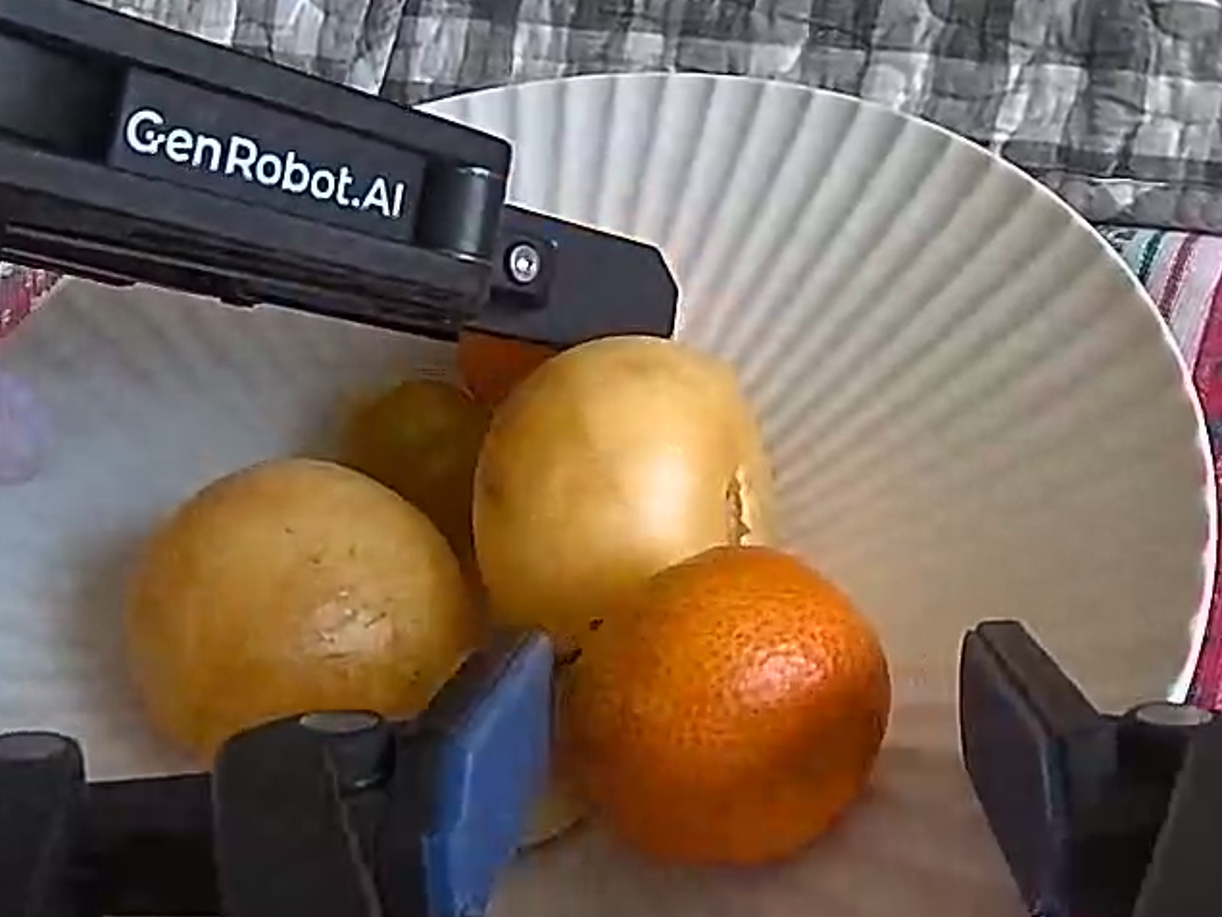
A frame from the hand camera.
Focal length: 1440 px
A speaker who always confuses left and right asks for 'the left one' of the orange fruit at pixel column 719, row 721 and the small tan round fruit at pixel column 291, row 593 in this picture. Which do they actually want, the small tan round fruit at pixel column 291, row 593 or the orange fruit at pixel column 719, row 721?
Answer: the orange fruit
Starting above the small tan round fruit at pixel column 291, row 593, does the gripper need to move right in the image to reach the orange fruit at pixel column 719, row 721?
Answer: yes
